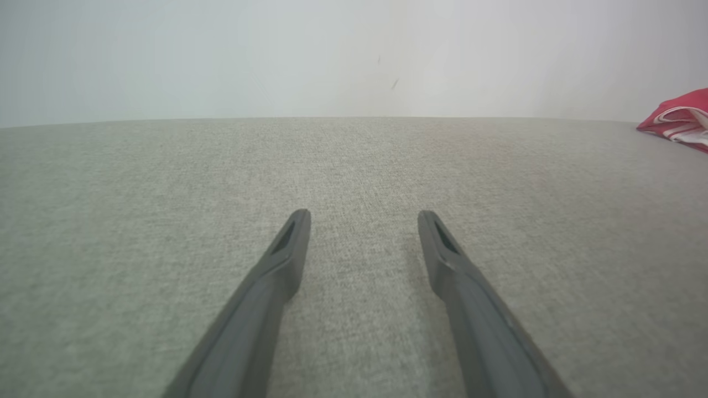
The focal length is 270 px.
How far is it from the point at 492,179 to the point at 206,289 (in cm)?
15.7

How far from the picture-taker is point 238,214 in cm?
11.8

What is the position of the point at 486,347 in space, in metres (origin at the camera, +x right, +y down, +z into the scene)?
(0.031, 0.032, 0.062)

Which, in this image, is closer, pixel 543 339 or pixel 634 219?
pixel 543 339

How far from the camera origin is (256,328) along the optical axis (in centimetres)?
6.3

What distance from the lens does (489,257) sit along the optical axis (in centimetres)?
10.7

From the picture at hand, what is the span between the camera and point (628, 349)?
3.19 inches

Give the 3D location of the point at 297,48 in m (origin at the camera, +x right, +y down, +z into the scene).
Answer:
(-0.082, -0.238, 0.386)

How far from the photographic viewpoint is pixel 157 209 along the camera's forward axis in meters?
0.117

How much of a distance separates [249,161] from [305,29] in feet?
1.031

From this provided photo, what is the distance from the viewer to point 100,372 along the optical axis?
6.6 cm

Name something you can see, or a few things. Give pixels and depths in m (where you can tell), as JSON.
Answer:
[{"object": "garment", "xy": [677, 119]}, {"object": "pale wall", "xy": [354, 55], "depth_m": 0.409}]

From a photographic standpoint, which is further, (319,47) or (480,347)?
(319,47)

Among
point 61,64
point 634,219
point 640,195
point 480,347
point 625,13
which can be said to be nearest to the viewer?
point 480,347

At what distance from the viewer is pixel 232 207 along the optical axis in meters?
0.121

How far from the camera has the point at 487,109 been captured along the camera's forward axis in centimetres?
51.9

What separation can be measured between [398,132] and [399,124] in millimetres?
25

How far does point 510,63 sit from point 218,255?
1.904 feet
